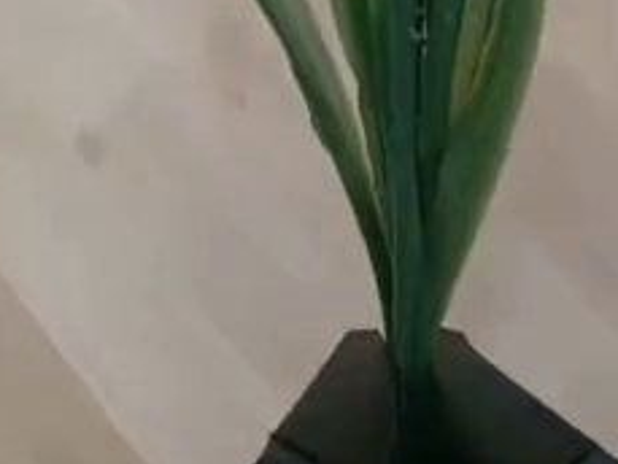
shallower of pixel <338, 449> and pixel <395, 84>: pixel <338, 449>
lens-to-pixel <325, 271> distance: 27.4 centimeters
pixel <551, 273> depth (from camera): 26.4 centimeters
depth of pixel <605, 52>: 27.3 centimeters
